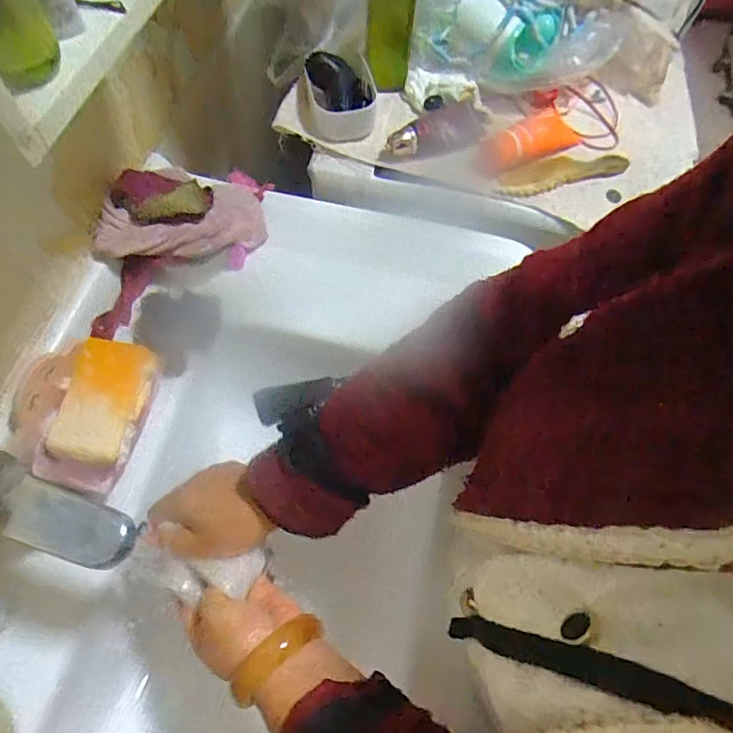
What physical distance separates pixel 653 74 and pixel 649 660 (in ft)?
2.482

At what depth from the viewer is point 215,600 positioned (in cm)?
37.5

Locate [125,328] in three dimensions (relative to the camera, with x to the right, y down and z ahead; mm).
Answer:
(-257, -41, 538)

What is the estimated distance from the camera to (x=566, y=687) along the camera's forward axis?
0.187 m

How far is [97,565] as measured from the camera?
1.070ft

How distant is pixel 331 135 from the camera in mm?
597

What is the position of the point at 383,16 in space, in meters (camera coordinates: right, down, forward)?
(0.021, -0.427, 0.614)

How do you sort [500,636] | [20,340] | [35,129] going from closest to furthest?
[500,636]
[35,129]
[20,340]

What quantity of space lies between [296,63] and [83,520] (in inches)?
21.94

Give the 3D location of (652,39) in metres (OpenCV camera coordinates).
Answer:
(0.370, -0.423, 0.654)

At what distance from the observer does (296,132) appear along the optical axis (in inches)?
23.16

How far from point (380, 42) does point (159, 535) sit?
0.651 m

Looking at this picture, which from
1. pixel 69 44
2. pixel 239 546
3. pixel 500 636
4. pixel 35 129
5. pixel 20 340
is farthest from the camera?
pixel 20 340

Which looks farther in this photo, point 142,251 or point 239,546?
point 142,251

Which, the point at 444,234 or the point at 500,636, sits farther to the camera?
the point at 444,234

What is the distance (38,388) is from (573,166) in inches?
24.45

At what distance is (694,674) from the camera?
162 mm

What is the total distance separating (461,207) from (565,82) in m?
0.226

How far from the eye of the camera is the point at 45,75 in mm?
296

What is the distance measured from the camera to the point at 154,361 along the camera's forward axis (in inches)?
19.43

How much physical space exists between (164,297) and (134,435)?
149 millimetres

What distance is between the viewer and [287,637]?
34.4cm

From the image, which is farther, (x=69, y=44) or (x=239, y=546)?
(x=239, y=546)
